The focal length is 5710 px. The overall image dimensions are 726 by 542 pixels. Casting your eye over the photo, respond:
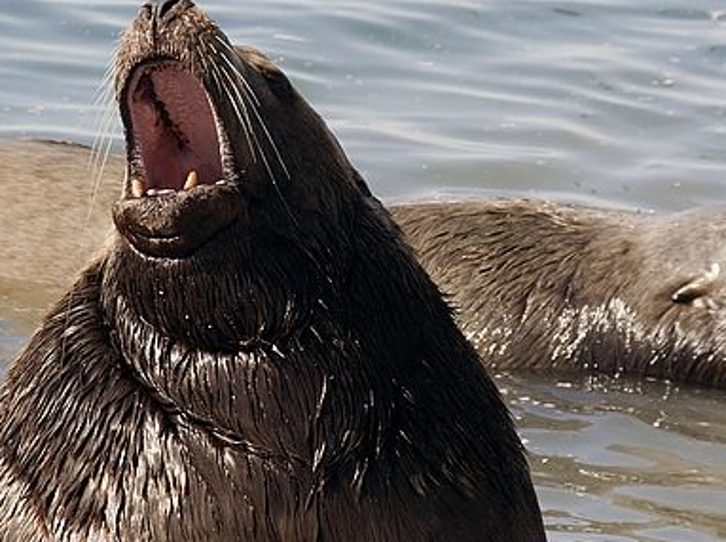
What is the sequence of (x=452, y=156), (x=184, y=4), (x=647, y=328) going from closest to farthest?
(x=184, y=4), (x=647, y=328), (x=452, y=156)

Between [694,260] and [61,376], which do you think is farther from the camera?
[694,260]

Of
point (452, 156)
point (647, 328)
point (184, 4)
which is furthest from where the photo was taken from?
point (452, 156)

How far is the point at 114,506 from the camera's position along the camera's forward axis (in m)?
11.0

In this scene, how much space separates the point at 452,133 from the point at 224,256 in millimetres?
13188

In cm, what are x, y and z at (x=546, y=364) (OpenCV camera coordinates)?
(61, 31, 1888)

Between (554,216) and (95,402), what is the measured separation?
28.5ft

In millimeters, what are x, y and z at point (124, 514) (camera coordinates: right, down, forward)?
(-461, 470, 11020)

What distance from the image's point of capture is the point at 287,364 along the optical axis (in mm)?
11005

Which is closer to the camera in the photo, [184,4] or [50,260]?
[184,4]

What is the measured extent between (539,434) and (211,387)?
633 cm

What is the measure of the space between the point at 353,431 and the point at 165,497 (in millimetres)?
389

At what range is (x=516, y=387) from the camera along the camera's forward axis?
730 inches

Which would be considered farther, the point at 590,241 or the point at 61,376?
the point at 590,241

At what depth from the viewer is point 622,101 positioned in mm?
25379

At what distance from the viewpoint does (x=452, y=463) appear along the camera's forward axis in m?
11.2

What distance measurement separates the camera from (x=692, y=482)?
16354 mm

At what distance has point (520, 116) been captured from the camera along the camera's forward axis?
81.2ft

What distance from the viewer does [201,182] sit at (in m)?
11.0

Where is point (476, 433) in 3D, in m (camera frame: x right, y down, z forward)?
(0.23, 0.32, 11.35)

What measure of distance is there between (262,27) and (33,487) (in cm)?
1584

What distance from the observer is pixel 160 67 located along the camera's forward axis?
10799mm

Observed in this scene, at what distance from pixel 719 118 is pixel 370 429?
14.0m
